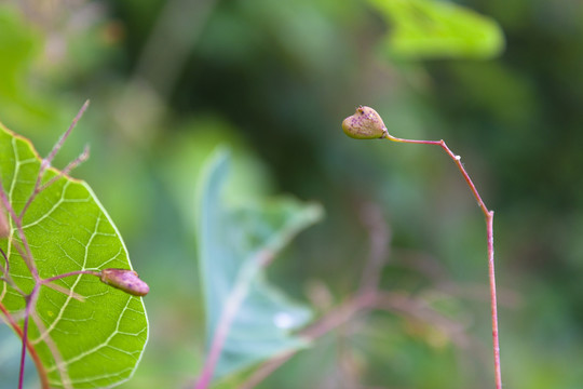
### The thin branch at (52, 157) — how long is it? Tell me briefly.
1.8 cm end to end.

